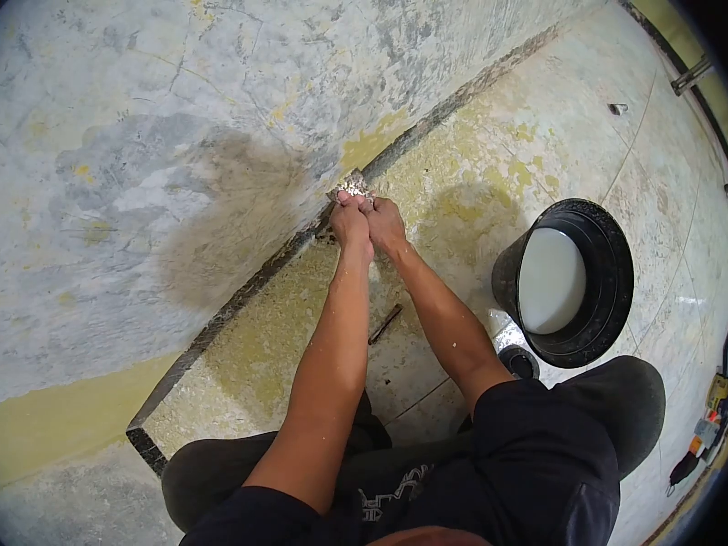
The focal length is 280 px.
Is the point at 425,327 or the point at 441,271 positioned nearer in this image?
the point at 425,327

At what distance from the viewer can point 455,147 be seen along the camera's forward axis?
54.8 cm

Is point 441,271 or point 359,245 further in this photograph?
point 441,271

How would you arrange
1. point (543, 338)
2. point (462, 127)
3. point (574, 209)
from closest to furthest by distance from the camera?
point (574, 209) < point (543, 338) < point (462, 127)

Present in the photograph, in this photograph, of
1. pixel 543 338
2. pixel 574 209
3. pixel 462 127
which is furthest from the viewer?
pixel 462 127

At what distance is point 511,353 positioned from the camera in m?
0.523

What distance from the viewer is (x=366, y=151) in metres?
0.428

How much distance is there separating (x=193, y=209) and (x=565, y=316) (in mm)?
578

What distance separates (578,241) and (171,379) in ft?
3.343

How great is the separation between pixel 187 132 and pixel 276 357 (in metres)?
0.549

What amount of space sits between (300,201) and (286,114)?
0.188 metres

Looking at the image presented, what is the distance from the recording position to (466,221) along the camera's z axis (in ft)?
1.802

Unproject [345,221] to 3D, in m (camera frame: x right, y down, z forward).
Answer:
(-0.028, -0.078, 0.419)

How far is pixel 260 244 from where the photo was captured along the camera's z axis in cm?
43.2

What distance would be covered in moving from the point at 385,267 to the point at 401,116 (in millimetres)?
299

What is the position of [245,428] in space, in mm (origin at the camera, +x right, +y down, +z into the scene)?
(-315, 431, 631)

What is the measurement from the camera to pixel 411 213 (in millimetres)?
566

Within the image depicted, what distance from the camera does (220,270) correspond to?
1.283ft

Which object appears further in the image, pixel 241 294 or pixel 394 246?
pixel 241 294

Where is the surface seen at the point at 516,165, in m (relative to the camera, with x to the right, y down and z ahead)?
(0.349, -0.241, 0.530)

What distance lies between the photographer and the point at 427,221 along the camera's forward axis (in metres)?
0.562

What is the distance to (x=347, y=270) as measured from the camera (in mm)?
393

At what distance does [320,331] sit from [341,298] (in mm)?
52
